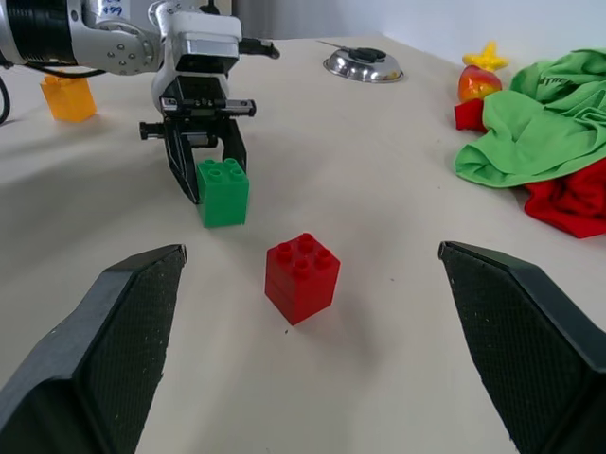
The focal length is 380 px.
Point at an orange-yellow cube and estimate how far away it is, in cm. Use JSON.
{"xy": [68, 96], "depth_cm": 37.3}
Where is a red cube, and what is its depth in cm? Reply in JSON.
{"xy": [301, 271], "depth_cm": 20.2}
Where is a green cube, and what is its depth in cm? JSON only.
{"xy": [222, 180], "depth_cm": 26.6}
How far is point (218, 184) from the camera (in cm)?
26.2
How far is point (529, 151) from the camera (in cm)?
38.0
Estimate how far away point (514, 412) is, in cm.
7.1
